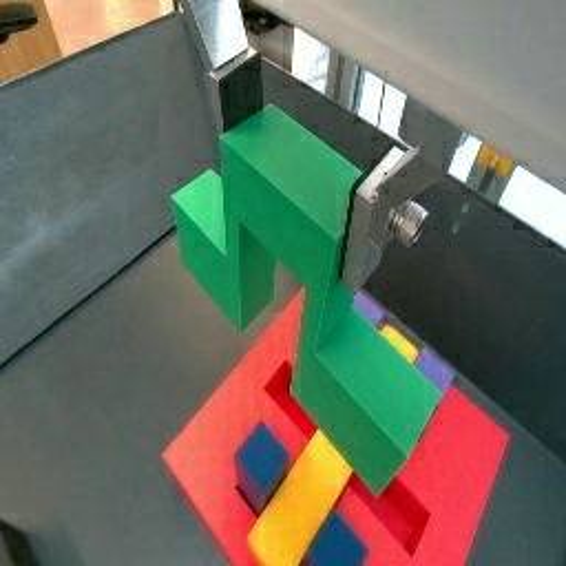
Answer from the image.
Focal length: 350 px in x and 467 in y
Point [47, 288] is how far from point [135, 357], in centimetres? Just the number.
13.1

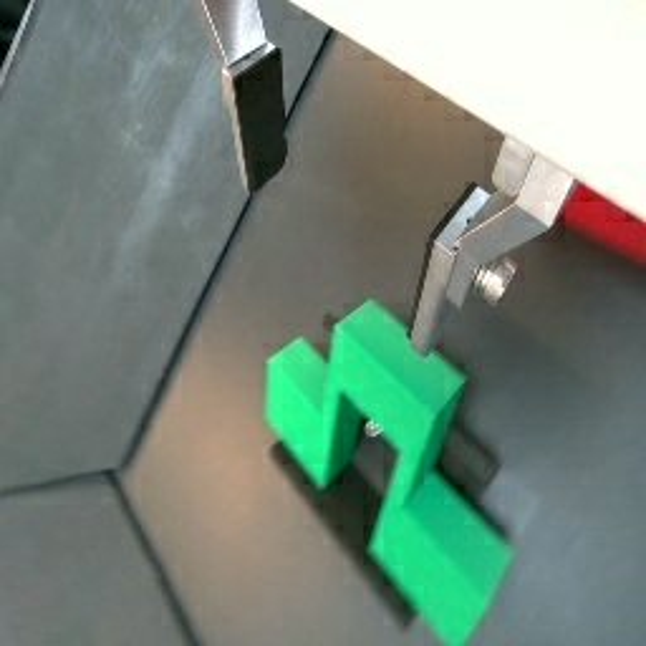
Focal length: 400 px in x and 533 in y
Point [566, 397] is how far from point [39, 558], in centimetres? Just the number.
42.8

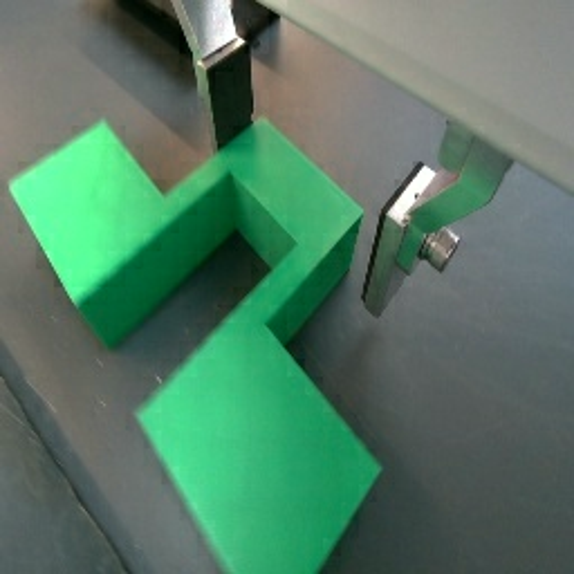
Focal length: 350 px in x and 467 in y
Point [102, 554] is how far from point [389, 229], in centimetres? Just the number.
12.2

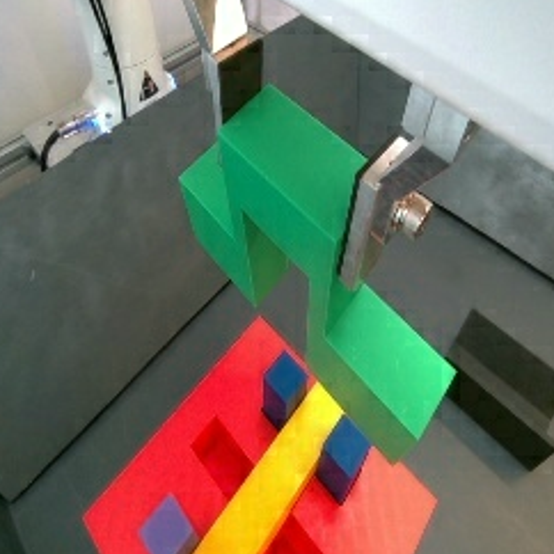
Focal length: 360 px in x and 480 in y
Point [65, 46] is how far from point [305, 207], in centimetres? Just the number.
80.9

